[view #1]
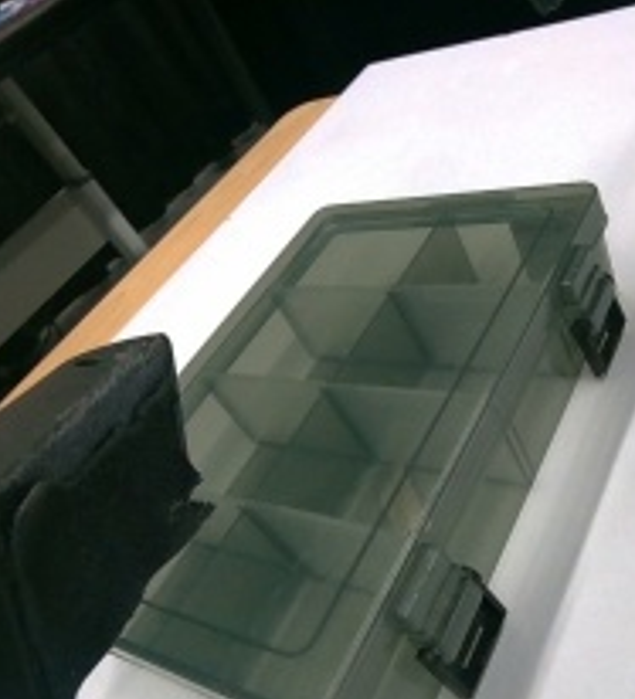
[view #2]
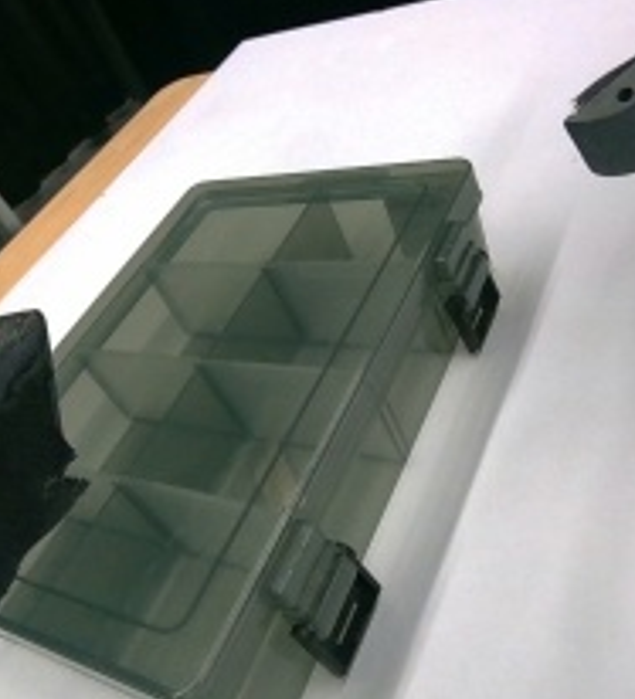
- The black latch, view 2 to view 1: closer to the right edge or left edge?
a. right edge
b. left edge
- a
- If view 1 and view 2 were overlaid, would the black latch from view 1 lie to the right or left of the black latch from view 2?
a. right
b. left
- a
